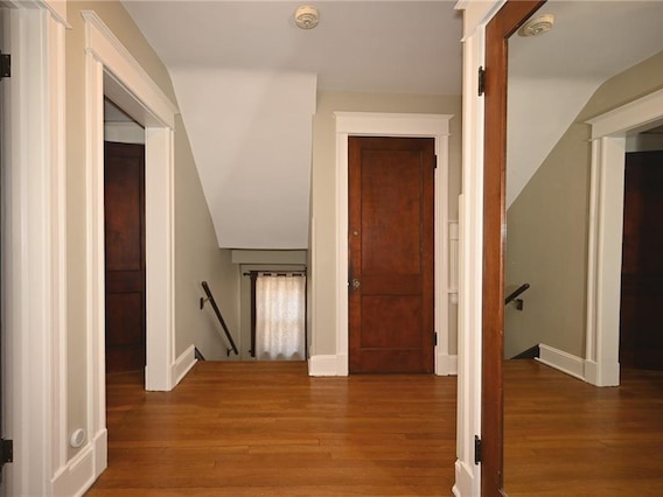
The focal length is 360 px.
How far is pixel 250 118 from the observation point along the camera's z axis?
3.14m

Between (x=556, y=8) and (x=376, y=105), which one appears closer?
(x=556, y=8)

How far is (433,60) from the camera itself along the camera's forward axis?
2.68m

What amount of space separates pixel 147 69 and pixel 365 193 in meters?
1.96

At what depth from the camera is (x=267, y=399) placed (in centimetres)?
269

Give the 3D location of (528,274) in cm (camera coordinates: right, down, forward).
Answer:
(76, 10, 141)

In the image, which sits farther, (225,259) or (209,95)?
(225,259)

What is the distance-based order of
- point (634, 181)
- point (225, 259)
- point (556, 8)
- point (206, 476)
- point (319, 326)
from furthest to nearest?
point (225, 259)
point (319, 326)
point (206, 476)
point (556, 8)
point (634, 181)

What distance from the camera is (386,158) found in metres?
3.32

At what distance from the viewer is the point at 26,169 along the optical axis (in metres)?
1.35

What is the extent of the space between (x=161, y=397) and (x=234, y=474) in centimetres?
121

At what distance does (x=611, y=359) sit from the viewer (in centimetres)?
113

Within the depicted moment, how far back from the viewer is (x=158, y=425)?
7.43 ft

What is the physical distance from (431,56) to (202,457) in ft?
9.88

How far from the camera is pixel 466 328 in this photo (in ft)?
5.29

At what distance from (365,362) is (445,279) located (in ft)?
3.51

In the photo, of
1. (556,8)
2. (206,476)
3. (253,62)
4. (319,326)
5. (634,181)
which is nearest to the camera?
(634,181)

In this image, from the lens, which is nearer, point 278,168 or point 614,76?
point 614,76

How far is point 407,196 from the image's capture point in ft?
11.0

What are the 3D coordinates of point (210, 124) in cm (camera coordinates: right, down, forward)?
(-110, -112, 316)

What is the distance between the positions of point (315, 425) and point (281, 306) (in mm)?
4116

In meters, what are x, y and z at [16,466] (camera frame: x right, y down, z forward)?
(-1.26, 0.87, 1.36)

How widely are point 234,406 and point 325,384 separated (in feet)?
2.68
